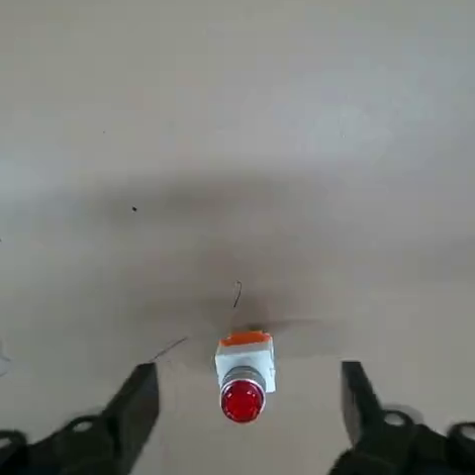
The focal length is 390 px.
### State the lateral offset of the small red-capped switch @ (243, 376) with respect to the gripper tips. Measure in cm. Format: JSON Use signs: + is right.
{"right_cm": -1.0}

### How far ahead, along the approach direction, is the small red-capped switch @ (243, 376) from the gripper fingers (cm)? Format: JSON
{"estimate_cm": 7.5}

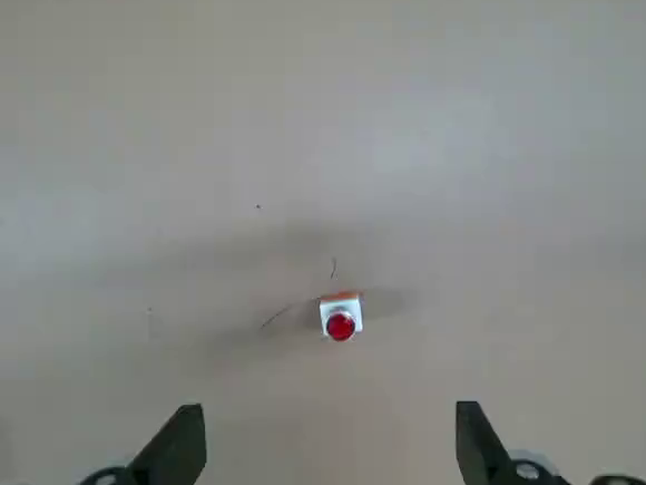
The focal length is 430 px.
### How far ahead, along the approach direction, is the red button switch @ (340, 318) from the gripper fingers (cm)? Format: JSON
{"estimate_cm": 21.7}

